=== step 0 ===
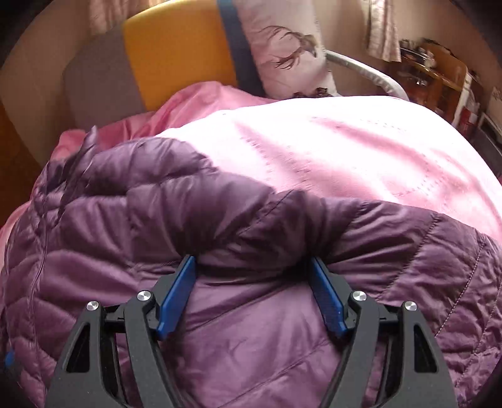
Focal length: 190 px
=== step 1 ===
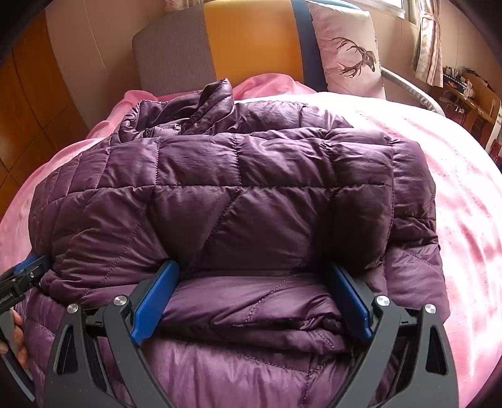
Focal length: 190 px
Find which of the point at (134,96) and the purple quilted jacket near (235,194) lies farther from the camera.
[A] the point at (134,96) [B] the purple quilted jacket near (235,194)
A

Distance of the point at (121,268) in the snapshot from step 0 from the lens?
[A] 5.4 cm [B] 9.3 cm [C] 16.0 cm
B

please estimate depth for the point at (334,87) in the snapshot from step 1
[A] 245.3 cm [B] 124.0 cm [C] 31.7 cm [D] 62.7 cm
D

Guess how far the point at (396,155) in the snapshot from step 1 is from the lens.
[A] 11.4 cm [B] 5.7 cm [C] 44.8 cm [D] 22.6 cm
A

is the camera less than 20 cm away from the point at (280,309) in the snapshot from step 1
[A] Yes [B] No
A

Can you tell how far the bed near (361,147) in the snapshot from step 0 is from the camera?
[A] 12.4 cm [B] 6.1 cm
A

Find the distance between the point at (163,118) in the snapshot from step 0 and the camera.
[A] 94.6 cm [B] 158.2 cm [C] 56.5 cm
C

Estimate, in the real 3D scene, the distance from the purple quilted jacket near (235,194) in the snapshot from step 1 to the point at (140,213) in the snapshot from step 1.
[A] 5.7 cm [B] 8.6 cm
A

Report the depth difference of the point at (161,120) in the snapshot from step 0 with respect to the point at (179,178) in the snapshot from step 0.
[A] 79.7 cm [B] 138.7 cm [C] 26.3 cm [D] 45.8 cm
D

